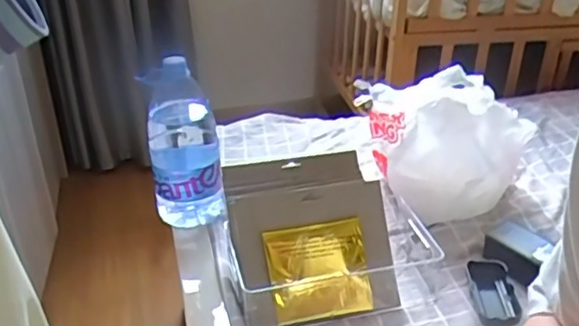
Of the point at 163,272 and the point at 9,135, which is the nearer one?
the point at 9,135

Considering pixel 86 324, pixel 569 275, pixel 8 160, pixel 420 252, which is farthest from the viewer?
pixel 86 324

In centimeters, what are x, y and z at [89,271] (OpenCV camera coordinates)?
(-46.9, 25.3, 145.1)

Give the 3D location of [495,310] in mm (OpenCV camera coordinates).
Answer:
(285, 203, 855)

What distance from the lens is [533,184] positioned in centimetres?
101.6

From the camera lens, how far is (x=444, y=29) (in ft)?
4.43

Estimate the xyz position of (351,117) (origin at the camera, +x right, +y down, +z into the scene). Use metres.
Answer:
(0.122, -0.088, 1.206)

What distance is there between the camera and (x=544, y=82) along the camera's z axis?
1469 mm

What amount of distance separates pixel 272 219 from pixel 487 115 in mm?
358

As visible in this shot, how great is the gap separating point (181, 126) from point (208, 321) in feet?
1.35

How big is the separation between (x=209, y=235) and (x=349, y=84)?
0.99 m

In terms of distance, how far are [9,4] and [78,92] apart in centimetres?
103.9

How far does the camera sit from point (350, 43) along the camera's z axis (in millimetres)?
1771

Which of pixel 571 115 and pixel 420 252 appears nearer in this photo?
pixel 420 252

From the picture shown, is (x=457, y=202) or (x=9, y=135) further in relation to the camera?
(x=9, y=135)

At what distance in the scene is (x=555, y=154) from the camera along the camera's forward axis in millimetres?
1094

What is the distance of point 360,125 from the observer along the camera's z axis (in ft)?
3.93

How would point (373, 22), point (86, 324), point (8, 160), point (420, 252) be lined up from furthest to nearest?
point (373, 22) → point (86, 324) → point (8, 160) → point (420, 252)

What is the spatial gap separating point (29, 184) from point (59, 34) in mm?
621

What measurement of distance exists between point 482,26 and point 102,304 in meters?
1.06

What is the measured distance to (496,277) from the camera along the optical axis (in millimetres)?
824

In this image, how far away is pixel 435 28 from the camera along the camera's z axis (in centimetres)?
134.1

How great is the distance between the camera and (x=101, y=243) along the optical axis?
1.52 meters
